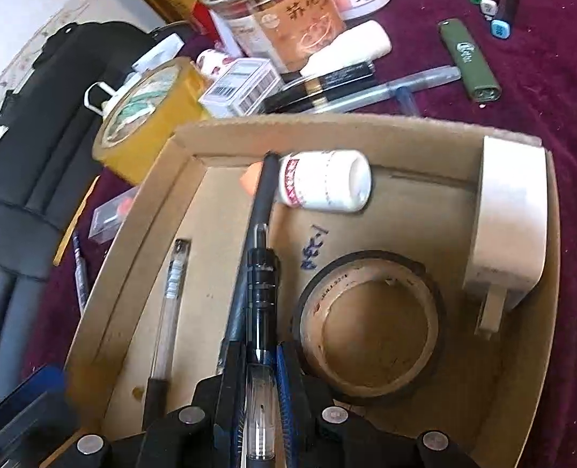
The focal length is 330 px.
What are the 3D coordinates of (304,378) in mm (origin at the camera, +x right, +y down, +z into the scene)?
(5, 42, 90)

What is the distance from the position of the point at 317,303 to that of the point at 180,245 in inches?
4.00

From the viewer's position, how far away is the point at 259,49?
8.16 inches

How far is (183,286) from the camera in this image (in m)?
0.182

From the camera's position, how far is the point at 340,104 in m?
0.189

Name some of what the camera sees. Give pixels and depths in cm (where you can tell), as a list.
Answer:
- orange cap (250, 179)
- brown tape roll (369, 324): 12.9 cm
- black retractable pen (260, 319): 11.8 cm
- white plug (508, 239): 8.1 cm
- clear pen (169, 314)
- box (524, 378): 8.2 cm

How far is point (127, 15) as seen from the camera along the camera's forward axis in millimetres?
1244

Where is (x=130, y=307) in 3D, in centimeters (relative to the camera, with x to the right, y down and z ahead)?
(-9.8, 4.5, 18.4)

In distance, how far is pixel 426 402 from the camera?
0.349 feet

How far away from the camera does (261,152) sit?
178 millimetres

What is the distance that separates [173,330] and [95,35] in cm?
134.4

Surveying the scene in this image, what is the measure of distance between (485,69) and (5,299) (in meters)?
1.176

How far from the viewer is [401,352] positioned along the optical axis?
0.390 feet

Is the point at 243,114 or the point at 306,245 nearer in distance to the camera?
the point at 306,245

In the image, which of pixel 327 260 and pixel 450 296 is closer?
pixel 450 296

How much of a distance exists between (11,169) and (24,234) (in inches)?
8.85

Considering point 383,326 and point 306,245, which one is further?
point 306,245

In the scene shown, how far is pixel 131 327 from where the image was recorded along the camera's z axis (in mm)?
184
